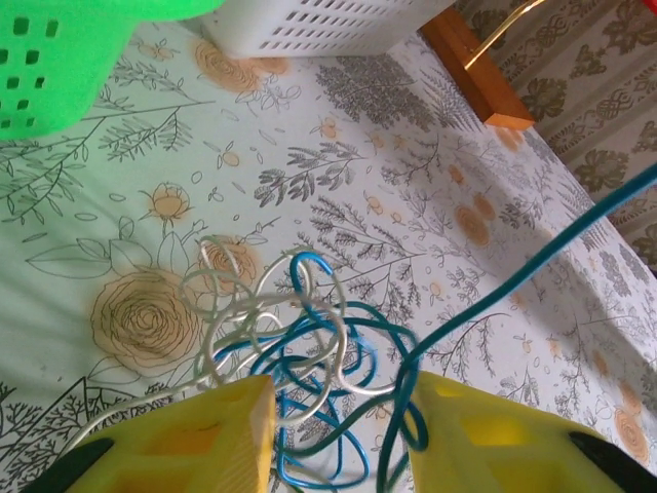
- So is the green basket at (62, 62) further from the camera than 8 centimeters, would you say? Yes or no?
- Yes
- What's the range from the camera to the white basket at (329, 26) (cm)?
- That's 26.2 centimeters.
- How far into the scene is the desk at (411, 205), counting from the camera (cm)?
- Roughly 29.0 centimeters.
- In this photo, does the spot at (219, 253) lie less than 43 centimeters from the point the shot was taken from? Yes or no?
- Yes
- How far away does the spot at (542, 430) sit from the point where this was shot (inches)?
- It's roughly 2.5 inches from the lens.
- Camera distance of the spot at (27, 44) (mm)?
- The depth is 106 millimeters.
